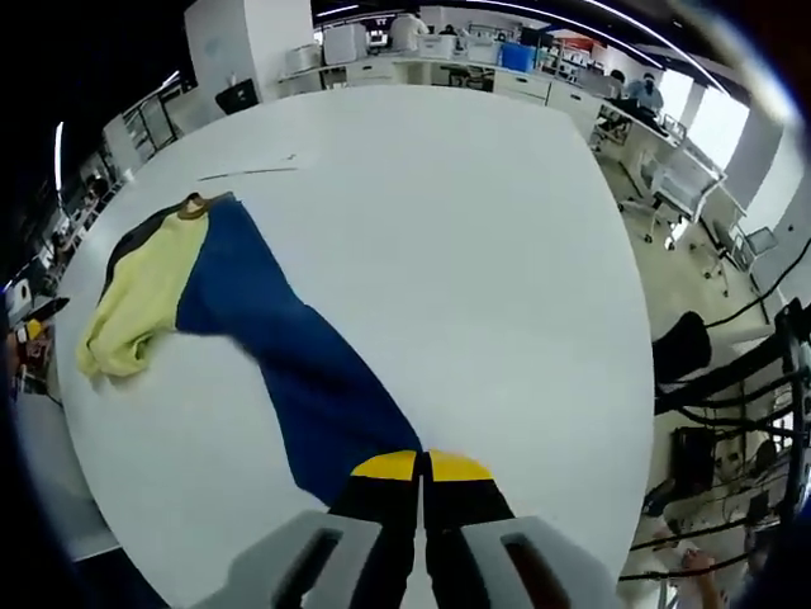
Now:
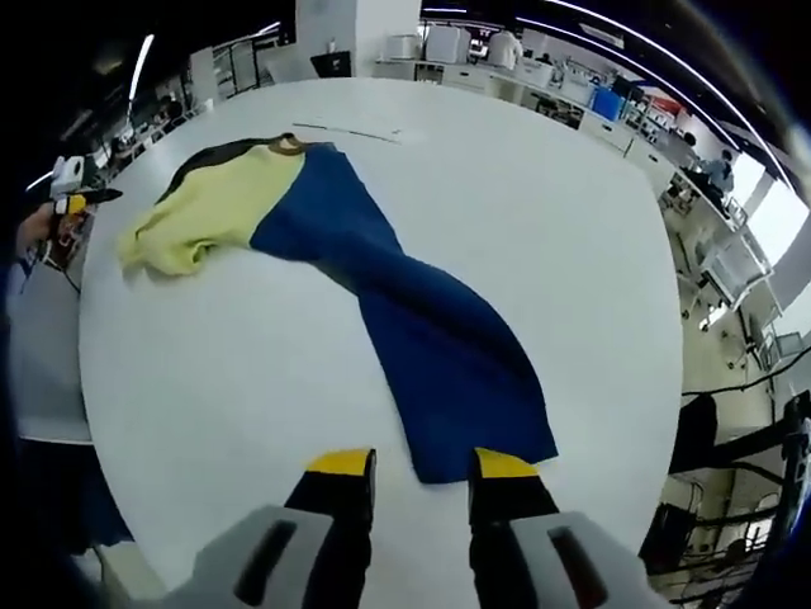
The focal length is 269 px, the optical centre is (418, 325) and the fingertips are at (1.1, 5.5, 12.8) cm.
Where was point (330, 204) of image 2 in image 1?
[231, 267]
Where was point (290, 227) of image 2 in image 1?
[203, 303]
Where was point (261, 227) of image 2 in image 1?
[180, 309]
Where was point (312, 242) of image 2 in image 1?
[222, 314]
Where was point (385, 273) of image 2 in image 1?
[274, 332]
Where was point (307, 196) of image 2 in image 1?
[213, 263]
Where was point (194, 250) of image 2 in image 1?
[134, 349]
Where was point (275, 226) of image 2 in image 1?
[192, 305]
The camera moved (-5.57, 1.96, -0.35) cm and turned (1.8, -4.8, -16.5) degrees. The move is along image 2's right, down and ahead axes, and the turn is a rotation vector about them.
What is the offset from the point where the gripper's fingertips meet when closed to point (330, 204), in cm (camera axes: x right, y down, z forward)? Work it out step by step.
Same point in image 1: (231, 267)
Lens distortion: too large to triangulate
Depth by eye ≈ 23.3 cm
Right of the camera ≈ -8.6 cm
Down from the camera ≈ -11.8 cm
Offset = (right, down, depth) − fingertips = (-8.6, -11.8, 23.3) − (1.1, 5.5, 12.8) = (-9.7, -17.3, 10.5) cm
Between the fingers? no
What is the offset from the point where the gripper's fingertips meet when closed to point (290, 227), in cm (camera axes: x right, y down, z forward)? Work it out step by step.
Same point in image 1: (203, 303)
Lens distortion: too large to triangulate
Depth by eye ≈ 21.0 cm
Right of the camera ≈ -11.5 cm
Down from the camera ≈ -8.8 cm
Offset = (right, down, depth) − fingertips = (-11.5, -8.8, 21.0) − (1.1, 5.5, 12.8) = (-12.6, -14.3, 8.2) cm
Between the fingers? no
